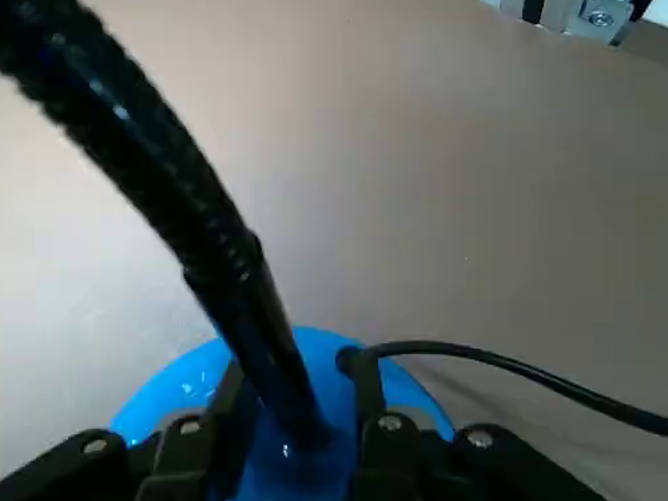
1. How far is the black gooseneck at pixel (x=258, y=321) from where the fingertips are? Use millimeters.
83 mm
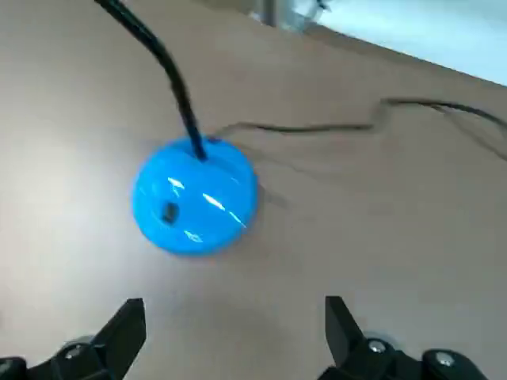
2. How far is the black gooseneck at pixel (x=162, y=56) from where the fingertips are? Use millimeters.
176 mm
